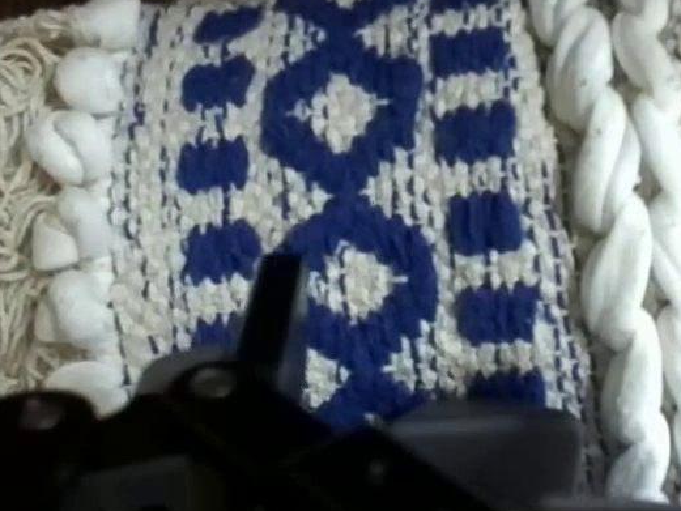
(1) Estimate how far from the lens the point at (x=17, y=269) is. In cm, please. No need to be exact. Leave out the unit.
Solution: 24
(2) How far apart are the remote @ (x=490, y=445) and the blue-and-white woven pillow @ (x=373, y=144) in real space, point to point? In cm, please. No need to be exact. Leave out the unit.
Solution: 7
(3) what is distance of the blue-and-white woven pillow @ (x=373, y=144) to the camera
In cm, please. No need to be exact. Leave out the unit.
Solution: 23
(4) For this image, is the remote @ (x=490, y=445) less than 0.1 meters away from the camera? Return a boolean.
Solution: False
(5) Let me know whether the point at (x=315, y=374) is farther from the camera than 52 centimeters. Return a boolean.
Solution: False
